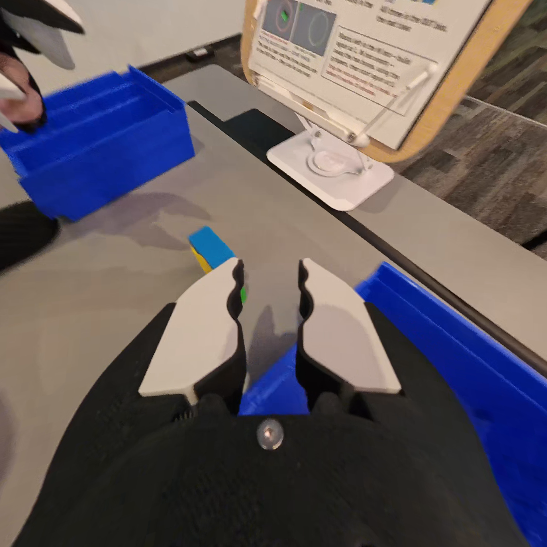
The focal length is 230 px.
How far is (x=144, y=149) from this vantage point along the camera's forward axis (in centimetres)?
40.9

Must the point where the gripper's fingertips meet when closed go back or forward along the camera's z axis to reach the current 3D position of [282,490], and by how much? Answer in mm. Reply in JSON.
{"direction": "back", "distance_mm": 103}

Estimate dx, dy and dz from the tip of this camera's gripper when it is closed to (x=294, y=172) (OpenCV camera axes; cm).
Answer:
(4.3, -19.6, 31.5)

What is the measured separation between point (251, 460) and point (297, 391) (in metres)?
0.257

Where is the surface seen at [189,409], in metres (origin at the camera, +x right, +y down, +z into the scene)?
(-0.023, 0.038, 0.064)

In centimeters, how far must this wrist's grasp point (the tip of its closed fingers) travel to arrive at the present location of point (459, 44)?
27.2

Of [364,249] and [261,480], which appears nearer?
[261,480]

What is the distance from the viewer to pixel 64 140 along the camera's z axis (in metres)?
0.473

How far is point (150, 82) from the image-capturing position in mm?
451

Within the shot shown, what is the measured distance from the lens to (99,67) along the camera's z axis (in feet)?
6.744

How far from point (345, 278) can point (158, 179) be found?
1.354ft

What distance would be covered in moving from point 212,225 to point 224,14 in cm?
333.1

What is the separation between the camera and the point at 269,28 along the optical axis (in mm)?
327

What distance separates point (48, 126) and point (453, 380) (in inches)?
31.16

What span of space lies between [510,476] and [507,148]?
226.3 centimetres

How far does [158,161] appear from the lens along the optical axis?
0.446m

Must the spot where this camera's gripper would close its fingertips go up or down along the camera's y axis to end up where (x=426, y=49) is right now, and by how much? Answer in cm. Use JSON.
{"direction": "up", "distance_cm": 21.3}

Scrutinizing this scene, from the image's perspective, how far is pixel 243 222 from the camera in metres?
0.408

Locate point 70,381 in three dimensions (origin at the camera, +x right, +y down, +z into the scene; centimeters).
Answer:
(-25.8, 13.6, 29.1)

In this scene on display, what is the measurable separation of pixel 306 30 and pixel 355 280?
0.336 m

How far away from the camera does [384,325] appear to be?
0.274ft

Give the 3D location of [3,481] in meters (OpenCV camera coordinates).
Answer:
(-0.288, 0.223, 0.245)

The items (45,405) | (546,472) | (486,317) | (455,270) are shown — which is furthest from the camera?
(455,270)

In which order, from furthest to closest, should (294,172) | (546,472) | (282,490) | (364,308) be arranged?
(294,172), (546,472), (364,308), (282,490)

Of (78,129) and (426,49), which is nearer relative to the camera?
(426,49)

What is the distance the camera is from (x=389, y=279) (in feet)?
0.823

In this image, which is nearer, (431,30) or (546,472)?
(546,472)
